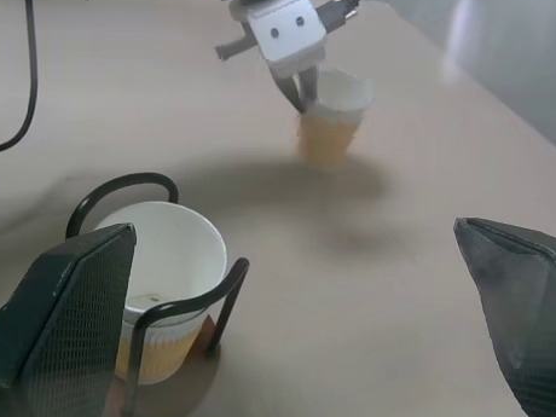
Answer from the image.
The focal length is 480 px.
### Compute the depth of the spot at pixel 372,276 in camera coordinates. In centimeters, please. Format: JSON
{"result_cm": 41.0}

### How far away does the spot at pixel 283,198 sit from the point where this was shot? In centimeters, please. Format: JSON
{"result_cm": 44.3}

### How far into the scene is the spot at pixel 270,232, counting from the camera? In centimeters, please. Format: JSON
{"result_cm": 41.0}

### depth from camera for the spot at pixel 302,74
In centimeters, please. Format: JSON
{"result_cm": 41.3}

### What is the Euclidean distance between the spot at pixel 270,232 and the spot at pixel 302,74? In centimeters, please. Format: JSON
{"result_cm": 14.0}

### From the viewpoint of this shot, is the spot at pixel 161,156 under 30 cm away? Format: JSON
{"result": false}

